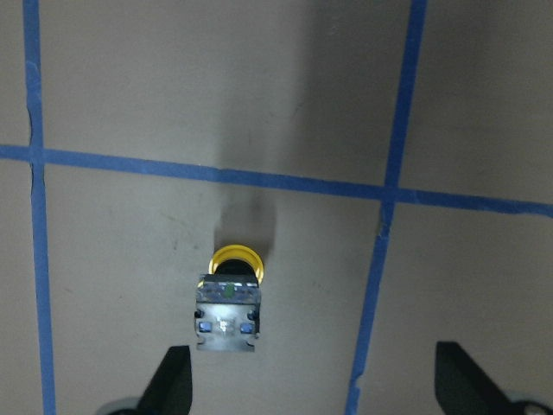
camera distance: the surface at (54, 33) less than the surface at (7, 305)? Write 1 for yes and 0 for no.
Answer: 1
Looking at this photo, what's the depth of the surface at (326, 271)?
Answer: The picture puts the surface at (326, 271) at a depth of 0.272 metres.
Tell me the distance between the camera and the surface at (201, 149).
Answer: Seen from the camera, the surface at (201, 149) lies at a depth of 0.246 metres.
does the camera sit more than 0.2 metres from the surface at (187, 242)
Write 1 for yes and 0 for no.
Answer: 1
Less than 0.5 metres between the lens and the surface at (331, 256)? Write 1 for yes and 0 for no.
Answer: 1
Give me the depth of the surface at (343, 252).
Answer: The estimated depth of the surface at (343, 252) from the camera is 0.268 metres.
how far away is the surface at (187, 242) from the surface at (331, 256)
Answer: Between the surface at (331, 256) and the surface at (187, 242), the distance is 0.096 metres.
